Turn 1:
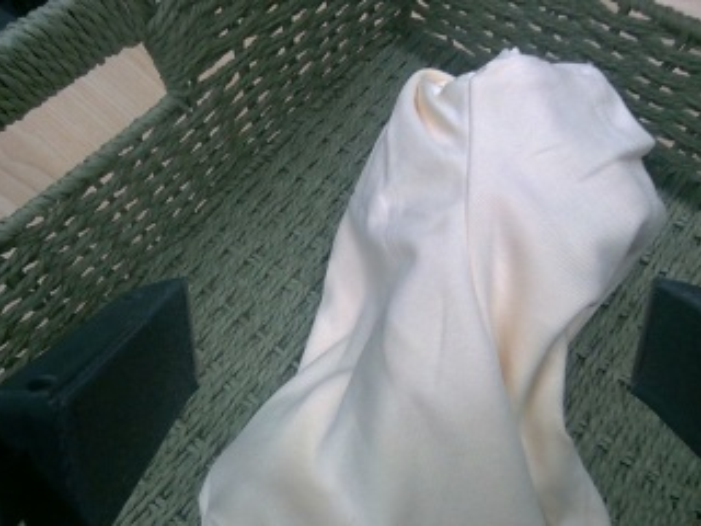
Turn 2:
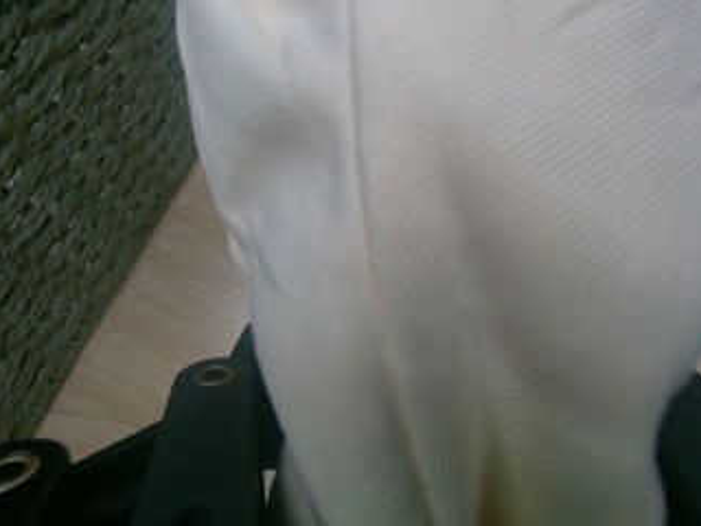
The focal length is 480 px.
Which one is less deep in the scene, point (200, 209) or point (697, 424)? point (697, 424)
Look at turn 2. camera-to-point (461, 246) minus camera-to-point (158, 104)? about -12.9 centimeters
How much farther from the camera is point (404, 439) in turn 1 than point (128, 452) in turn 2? 4.5 centimeters
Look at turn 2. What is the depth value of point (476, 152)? about 5.3 centimeters
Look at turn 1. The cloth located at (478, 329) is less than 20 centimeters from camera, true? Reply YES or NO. YES
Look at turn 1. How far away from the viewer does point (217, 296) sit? about 21.6 centimeters
